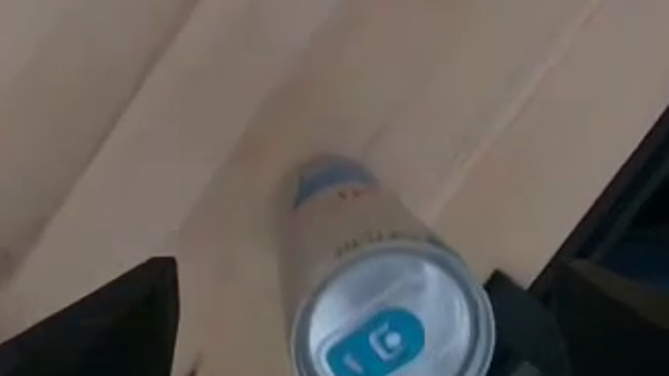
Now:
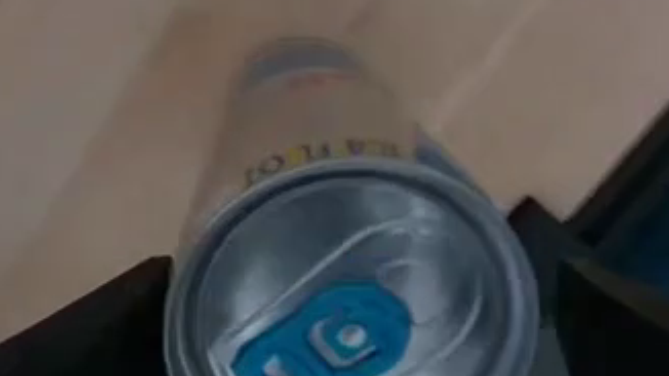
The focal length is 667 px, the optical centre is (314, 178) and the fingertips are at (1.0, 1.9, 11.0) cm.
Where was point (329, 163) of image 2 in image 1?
[382, 243]
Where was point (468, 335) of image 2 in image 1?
[455, 344]
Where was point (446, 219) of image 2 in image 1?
[444, 277]
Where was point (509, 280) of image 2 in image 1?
[479, 315]
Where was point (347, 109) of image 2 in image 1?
[377, 211]
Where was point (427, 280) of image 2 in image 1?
[433, 311]
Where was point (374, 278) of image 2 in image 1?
[404, 308]
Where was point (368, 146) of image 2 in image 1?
[401, 233]
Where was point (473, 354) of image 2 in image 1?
[463, 355]
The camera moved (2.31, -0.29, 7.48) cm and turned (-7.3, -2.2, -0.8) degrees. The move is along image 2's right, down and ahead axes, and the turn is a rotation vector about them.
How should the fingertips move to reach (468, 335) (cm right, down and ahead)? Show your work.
In image 1: (455, 344)
Lens distortion: small
With the camera's turn undone = (455, 344) rotated by (7.3, 2.2, 0.8) degrees = (477, 259)
Parallax in y = 259 − 335 = -76 px
Pixels from centre = 259 − 178 = 81 px
Depth = (focal length × move down − pixels from centre × move ahead) ÷ parallax = (667 × (-0.29) − 81 × 7.48) ÷ (-76) = (-193.43 − 605.88) ÷ (-76) = -799.31 ÷ (-76) = 10.5 cm
Right of the camera = (x − centre x) × depth ÷ focal length = (468 − 314) × 10.5 ÷ 667 = 2.4 cm
Down from the camera = (y − centre y) × depth ÷ focal length = (335 − 178) × 10.5 ÷ 667 = 2.5 cm
From the fingertips = (right, down, depth) − fingertips = (2.4, 2.5, 10.5) − (1.0, 1.9, 11.0) = (1.4, 0.6, -0.5) cm
Would the fingertips close on that exact spot? yes
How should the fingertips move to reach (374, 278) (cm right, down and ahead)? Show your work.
In image 1: (404, 308)
Lens distortion: small
With the camera's turn undone = (404, 308) rotated by (7.3, 2.2, 0.8) degrees = (427, 223)
Parallax in y = 223 − 278 = -55 px
Pixels from centre = 223 − 178 = 45 px
Depth = (focal length × move down − pixels from centre × move ahead) ÷ parallax = (667 × (-0.29) − 45 × 7.48) ÷ (-55) = (-193.43 − 336.6) ÷ (-55) = -530.03 ÷ (-55) = 9.6 cm
Right of the camera = (x − centre x) × depth ÷ focal length = (374 − 314) × 9.6 ÷ 667 = 0.9 cm
Down from the camera = (y − centre y) × depth ÷ focal length = (278 − 178) × 9.6 ÷ 667 = 1.4 cm
From the fingertips = (right, down, depth) − fingertips = (0.9, 1.4, 9.6) − (1.0, 1.9, 11.0) = (-0.1, -0.5, -1.4) cm
Would the fingertips close on that exact spot? yes
